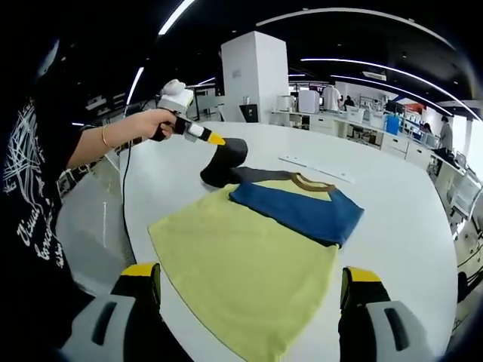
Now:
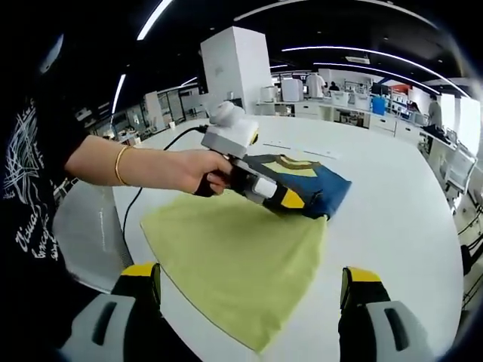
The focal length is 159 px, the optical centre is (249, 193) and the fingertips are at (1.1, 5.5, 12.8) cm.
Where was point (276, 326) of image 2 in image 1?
[281, 348]
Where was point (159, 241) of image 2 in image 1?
[167, 251]
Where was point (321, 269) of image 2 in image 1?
[329, 297]
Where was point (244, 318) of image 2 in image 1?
[251, 338]
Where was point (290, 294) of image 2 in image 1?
[297, 318]
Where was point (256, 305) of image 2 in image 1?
[264, 327]
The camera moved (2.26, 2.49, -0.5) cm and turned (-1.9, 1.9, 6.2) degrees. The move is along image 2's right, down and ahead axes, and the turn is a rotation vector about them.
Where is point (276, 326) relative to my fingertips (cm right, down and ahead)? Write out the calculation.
Match in image 1: (281, 348)
Lens distortion: too large to triangulate
Estimated depth ≈ 13.5 cm
Right of the camera ≈ 3.2 cm
Down from the camera ≈ 15.5 cm
From the fingertips = (right, down, depth) - fingertips = (3.2, 15.5, 13.5) - (1.1, 5.5, 12.8) = (2.1, 10.0, 0.7) cm
Between the fingers? no
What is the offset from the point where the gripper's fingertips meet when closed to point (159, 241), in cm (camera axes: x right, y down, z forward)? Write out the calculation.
Match in image 1: (167, 251)
Lens distortion: too large to triangulate
Estimated depth ≈ 26.6 cm
Right of the camera ≈ -17.5 cm
Down from the camera ≈ 9.4 cm
From the fingertips = (right, down, depth) - fingertips = (-17.5, 9.4, 26.6) - (1.1, 5.5, 12.8) = (-18.6, 3.9, 13.8) cm
Between the fingers? no
